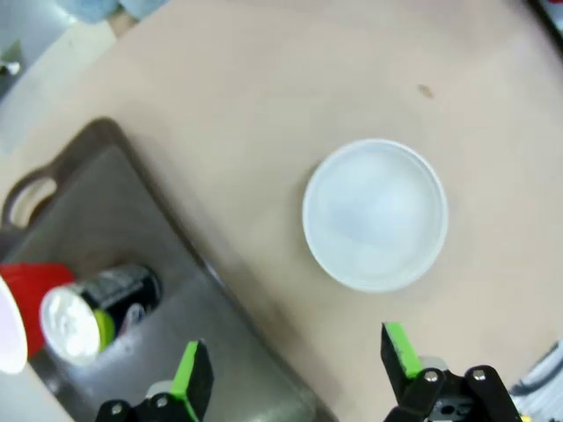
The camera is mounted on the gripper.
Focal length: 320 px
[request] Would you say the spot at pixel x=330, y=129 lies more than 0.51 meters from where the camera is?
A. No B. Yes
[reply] A. No
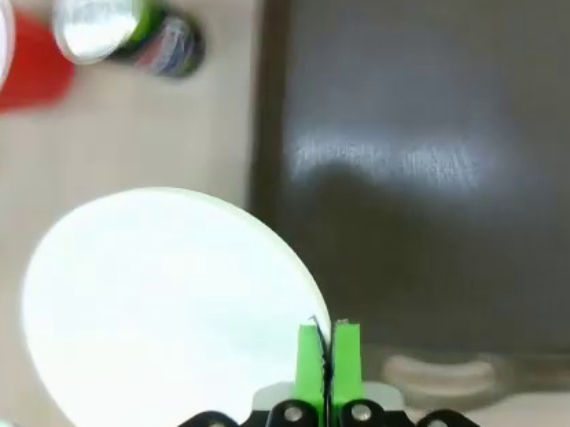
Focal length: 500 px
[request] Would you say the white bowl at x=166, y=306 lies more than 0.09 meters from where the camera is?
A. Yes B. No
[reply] A. Yes
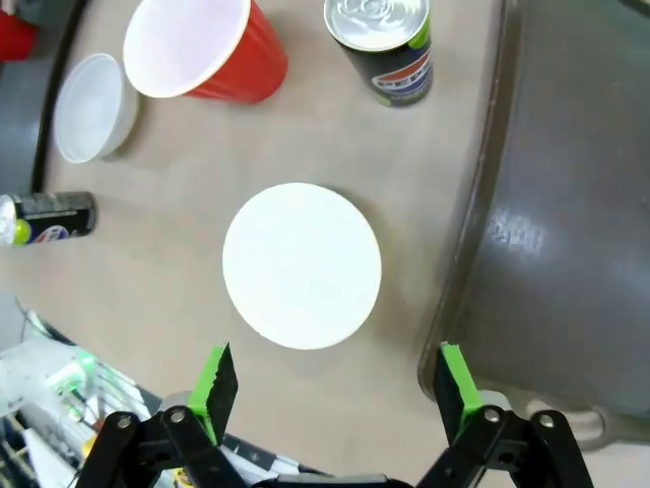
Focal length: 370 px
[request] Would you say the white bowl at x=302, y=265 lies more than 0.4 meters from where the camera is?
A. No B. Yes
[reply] A. No
